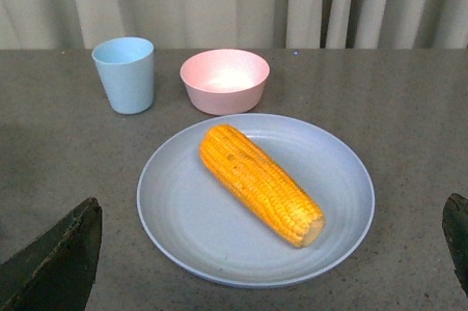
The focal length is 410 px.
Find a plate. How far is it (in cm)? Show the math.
Location: (186, 219)
Opposite edges: (137, 201), (376, 201)
Size in pixels = 376 - 137 = 239 px
Real size ≈ 21.6 cm
Depth = focal length * real size / size in pixels = 410 * 21.6 / 239 = 37.1 cm
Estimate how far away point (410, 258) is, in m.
0.35
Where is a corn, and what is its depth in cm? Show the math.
Location: (259, 184)
Opposite edges: (244, 204), (279, 166)
Size in pixels = sqrt((279 - 244)^2 + (204 - 166)^2) = 52 px
Real size ≈ 4.7 cm
Depth = focal length * real size / size in pixels = 410 * 4.7 / 52 = 37.1 cm
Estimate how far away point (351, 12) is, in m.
0.69
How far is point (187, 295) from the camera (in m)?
0.33
